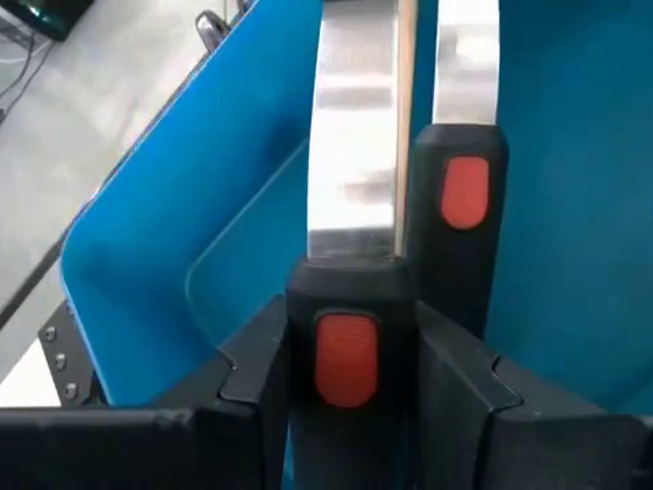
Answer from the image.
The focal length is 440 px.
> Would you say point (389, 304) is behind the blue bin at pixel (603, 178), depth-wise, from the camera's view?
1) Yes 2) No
2) No
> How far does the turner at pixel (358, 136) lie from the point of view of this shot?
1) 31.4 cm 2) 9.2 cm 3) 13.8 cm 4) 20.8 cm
2) 9.2 cm
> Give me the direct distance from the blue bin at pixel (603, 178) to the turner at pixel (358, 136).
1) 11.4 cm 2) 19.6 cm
1) 11.4 cm
